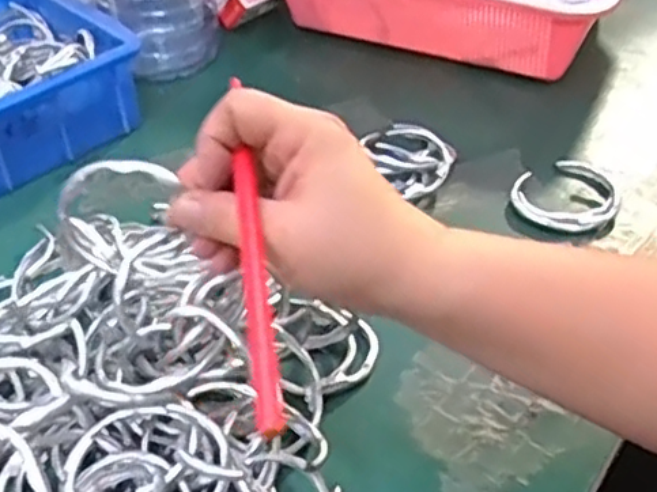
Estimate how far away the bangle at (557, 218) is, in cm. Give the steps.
Edge pixels: (509, 199), (620, 199)
Real span ≈ 7.3 cm
Span in pixels = 620 - 509 = 111 px
Focal length ≈ 800 px
Distance = focal length * real span / span in pixels = 800 * 7.3 / 111 = 52.6 cm
